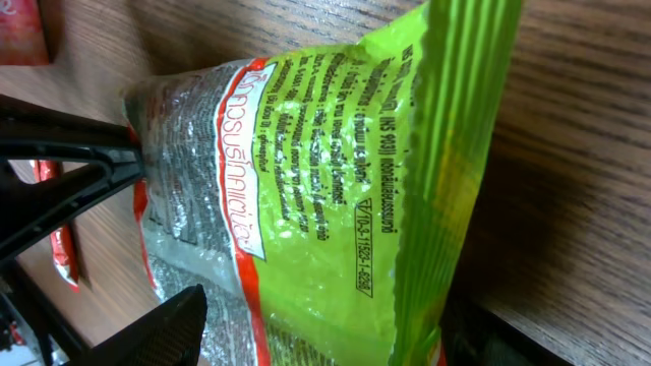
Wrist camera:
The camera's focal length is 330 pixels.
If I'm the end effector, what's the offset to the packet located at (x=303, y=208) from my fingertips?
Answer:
left 0.1in, up 1.5in and back 0.4in
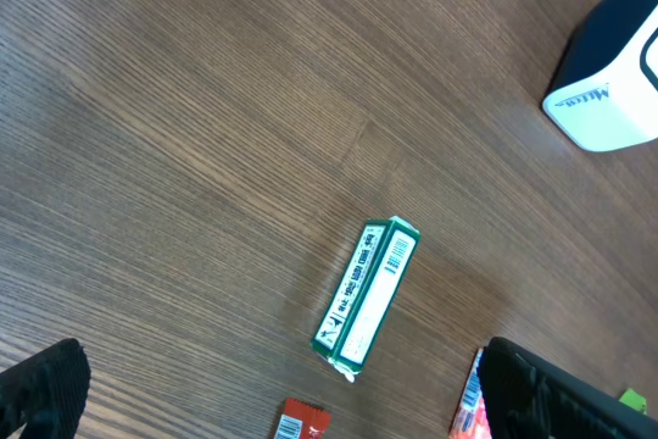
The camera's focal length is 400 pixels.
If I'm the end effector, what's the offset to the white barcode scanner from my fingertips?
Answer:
right 10.0in, up 0.8in and forward 9.7in
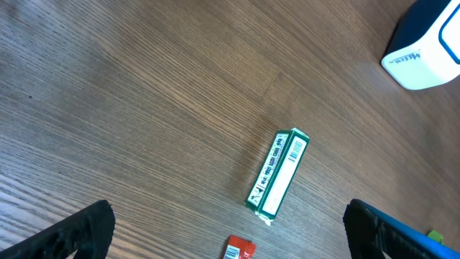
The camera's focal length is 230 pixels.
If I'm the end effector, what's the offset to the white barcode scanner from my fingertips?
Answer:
right 10.0in, up 0.7in and forward 9.7in
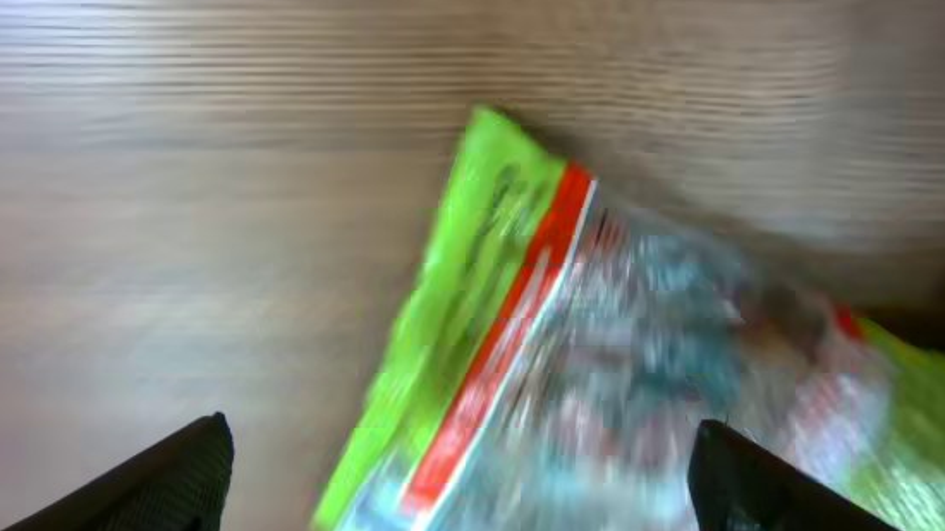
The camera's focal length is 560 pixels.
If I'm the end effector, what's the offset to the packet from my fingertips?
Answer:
right 1.2in, up 0.0in and forward 1.4in
